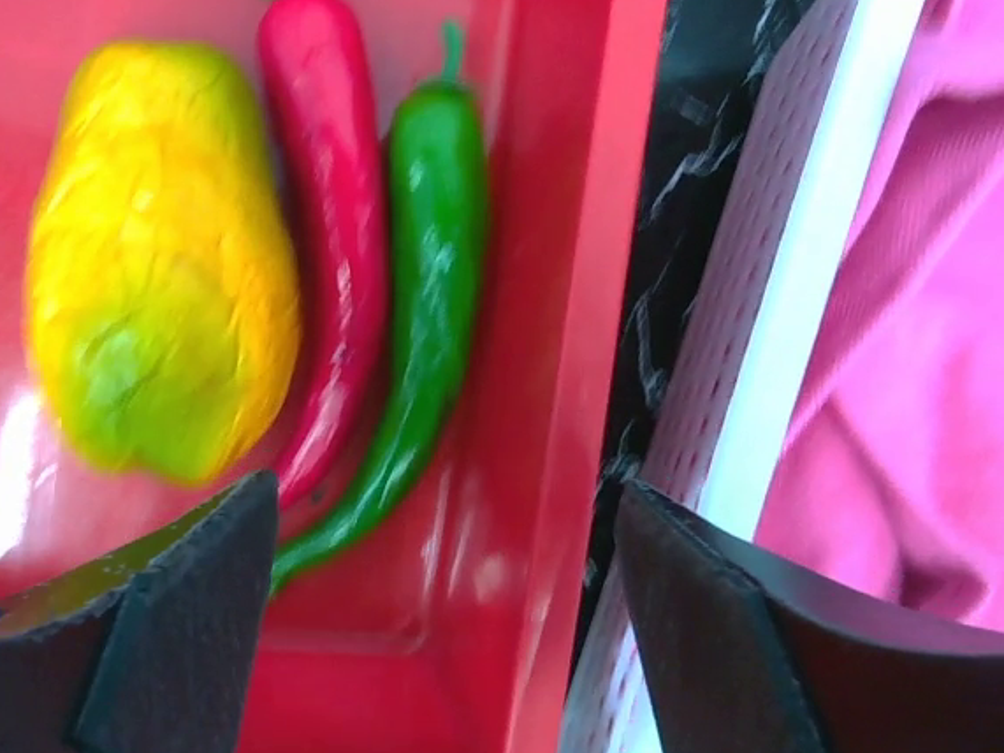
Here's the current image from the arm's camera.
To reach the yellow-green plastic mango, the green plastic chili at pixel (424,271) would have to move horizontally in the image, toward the left.
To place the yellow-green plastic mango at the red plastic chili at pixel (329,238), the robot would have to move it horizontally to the right in the image.
